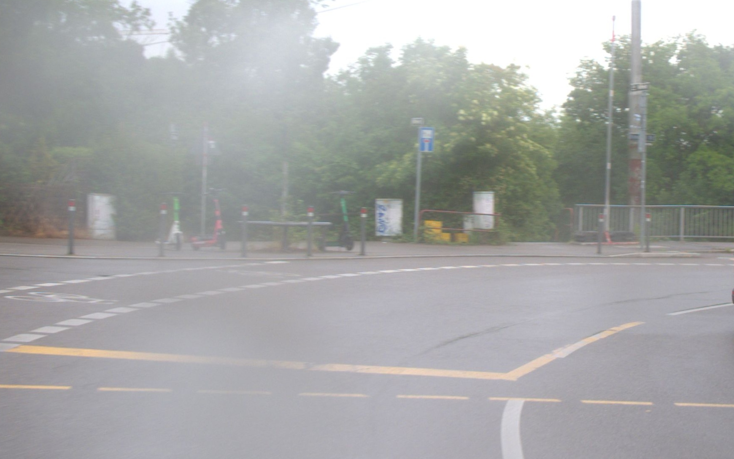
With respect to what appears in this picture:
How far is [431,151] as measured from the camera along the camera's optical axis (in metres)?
37.3

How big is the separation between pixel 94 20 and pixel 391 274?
29582 millimetres

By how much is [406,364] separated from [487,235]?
25640 millimetres

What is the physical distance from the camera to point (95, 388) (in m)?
10.6

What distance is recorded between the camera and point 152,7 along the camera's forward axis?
2206 inches

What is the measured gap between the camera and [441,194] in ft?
131

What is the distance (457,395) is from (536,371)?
2.27 metres

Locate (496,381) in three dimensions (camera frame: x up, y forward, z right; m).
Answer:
(-1.25, 12.03, 1.08)

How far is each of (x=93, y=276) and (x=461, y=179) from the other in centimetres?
2062

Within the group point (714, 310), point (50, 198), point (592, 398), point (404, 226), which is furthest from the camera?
point (404, 226)

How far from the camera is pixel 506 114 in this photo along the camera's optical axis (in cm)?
3878

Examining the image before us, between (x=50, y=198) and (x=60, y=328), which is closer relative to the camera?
(x=60, y=328)

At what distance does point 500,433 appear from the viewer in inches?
374

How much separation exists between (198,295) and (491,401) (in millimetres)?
8122

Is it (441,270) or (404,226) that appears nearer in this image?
(441,270)

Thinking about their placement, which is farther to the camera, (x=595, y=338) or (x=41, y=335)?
(x=595, y=338)

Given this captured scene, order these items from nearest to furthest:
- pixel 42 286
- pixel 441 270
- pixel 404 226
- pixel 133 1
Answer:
pixel 42 286
pixel 441 270
pixel 404 226
pixel 133 1

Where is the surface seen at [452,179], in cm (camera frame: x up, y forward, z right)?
(136, 3983, 235)

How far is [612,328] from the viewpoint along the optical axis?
1737 cm

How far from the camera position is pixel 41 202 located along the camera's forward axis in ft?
108

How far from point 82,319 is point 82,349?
208 cm

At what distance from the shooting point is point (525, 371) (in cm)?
1285

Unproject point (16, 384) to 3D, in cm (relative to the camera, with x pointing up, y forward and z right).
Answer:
(-115, 1078, -261)
